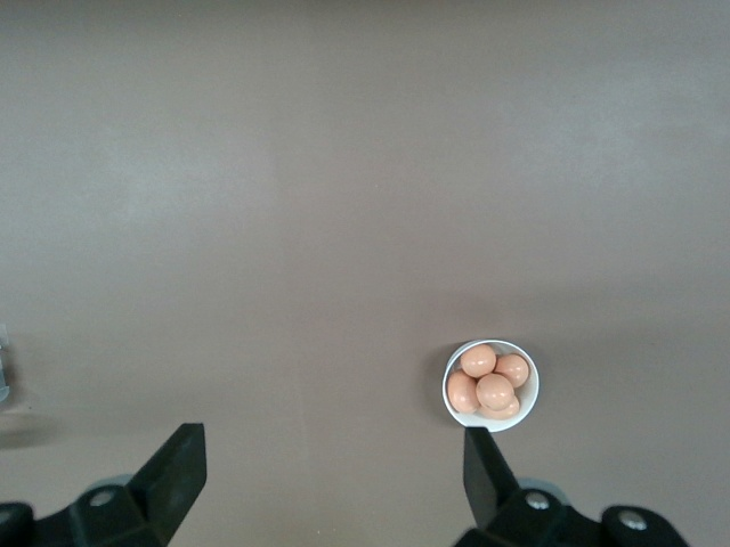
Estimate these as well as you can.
how much do we shift the wrist sideways to center the fingers on the white bowl near x=446, y=389
Measure in centimeters. No need to be exact.

11 to the right

How far is the white bowl near x=446, y=389 in front of your fingers, counting only the gripper's forward direction (centimeters)? No need to be exact.

38

Distance between end-effector fingertips and the egg near x=494, y=392 (centimeters)? No need to be exact.

39

